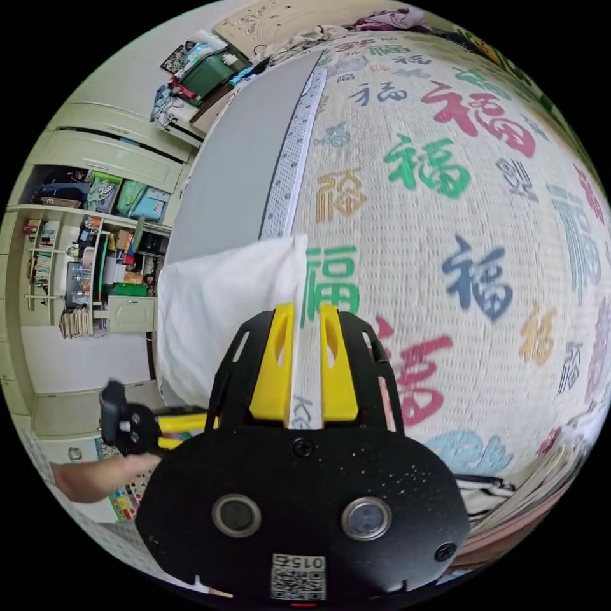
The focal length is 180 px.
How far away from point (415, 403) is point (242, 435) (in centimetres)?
17.9

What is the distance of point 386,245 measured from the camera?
0.169m

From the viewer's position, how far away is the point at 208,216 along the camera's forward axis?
1.077 feet

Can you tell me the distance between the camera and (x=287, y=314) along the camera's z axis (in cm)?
10.7

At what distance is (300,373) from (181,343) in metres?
0.292

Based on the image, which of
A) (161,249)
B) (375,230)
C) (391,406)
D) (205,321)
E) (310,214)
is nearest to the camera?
(391,406)

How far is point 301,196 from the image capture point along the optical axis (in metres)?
0.224

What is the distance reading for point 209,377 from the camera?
292 mm

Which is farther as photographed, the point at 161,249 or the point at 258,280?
the point at 161,249

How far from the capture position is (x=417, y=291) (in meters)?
0.153

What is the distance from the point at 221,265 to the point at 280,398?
0.276 metres

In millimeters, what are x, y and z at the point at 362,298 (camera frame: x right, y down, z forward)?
(61, -13, 183)

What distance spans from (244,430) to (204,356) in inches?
11.85

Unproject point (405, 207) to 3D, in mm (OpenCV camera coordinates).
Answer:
(109, -111, 156)

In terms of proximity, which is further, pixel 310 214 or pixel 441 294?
pixel 310 214

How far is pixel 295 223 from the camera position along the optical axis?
0.748 feet

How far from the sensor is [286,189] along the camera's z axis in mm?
231

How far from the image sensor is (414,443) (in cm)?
4.3

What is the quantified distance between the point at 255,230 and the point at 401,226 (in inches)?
8.04

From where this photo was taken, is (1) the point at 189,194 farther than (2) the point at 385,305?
Yes

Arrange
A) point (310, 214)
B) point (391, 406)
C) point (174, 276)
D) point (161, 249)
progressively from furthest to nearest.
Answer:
point (161, 249), point (174, 276), point (310, 214), point (391, 406)

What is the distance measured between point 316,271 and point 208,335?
0.219 m

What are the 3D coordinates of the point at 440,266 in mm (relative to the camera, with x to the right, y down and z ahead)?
(133, -43, 141)
